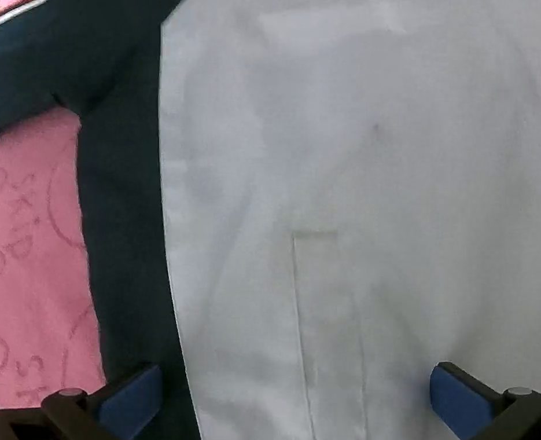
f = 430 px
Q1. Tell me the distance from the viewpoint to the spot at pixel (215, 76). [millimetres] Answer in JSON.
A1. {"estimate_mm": 194}

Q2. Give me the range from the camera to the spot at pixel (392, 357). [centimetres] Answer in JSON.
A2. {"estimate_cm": 13.1}

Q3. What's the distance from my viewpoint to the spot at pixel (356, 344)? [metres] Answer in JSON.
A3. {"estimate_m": 0.134}

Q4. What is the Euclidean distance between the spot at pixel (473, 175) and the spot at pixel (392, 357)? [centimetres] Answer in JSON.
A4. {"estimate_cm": 7.9}

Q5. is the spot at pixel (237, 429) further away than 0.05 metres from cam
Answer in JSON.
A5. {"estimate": true}

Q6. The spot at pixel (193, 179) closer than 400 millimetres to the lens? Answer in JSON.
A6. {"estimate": true}

